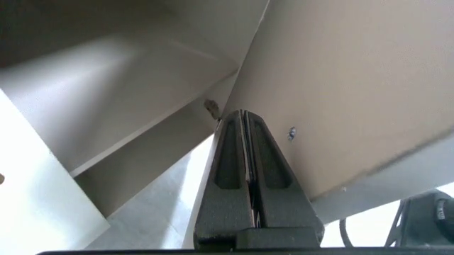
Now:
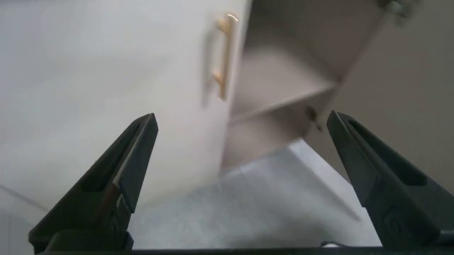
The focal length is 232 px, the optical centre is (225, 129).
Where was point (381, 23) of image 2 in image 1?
out of view
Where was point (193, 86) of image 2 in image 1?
out of view
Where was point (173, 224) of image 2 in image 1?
out of view
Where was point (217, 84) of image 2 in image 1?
out of view
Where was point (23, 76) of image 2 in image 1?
out of view
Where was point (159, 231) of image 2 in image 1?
out of view
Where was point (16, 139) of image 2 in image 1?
out of view
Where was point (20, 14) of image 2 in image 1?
out of view
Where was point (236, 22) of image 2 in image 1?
out of view
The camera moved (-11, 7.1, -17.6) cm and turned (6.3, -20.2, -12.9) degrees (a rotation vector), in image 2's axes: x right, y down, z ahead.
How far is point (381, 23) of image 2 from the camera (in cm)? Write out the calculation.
Match in image 1: out of view, so can't triangulate
Depth ≈ 45.7 cm
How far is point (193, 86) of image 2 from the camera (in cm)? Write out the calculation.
Match in image 1: out of view, so can't triangulate
Depth ≈ 34.0 cm
